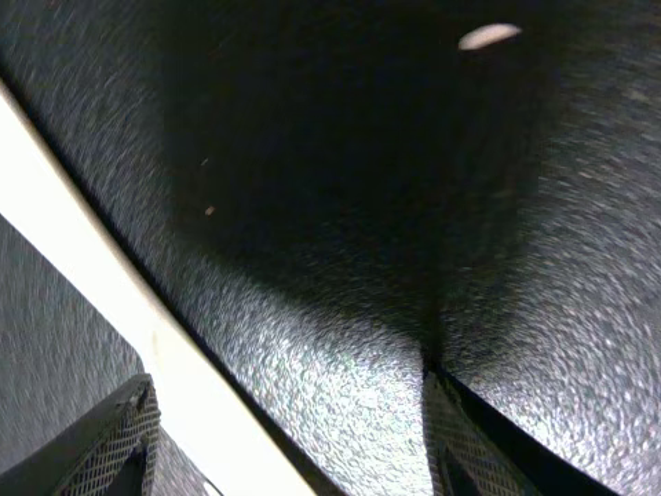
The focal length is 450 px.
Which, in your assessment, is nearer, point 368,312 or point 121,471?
point 121,471

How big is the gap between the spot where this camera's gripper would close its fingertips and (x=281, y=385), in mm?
10

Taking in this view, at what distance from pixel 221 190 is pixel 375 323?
4.2 cm

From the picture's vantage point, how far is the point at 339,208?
0.286 ft

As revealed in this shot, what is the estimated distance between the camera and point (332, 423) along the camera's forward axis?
10.5 cm

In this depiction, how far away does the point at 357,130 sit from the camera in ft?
0.27

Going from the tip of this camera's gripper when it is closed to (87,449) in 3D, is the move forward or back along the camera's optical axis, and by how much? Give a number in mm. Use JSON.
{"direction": "back", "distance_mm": 34}

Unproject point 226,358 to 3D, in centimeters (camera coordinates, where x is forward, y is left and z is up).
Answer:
(10.4, 2.5, -2.6)

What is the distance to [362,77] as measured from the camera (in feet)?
0.26

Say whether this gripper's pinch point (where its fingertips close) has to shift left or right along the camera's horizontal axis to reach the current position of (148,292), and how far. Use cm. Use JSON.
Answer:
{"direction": "left", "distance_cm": 3.4}

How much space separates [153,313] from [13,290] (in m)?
0.04

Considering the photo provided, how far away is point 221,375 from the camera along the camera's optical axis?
105 millimetres

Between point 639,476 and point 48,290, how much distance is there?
139 mm

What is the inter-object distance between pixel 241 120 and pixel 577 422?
9.1cm

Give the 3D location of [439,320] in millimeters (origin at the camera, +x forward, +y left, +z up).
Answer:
(92, -22, -15)

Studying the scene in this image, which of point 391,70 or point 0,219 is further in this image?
point 0,219

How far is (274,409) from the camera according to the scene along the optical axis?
106 mm

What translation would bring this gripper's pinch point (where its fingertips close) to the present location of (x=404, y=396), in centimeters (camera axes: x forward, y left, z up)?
(0.5, -2.4, 0.2)

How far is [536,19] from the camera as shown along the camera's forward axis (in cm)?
7.2

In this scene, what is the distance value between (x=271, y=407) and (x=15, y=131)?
8.5 cm

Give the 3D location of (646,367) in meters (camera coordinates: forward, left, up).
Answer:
(0.090, -0.060, -0.023)

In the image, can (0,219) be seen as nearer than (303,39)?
No

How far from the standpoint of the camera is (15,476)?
0.05m

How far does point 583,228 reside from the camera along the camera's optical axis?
0.270 ft

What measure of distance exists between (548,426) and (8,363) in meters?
0.14
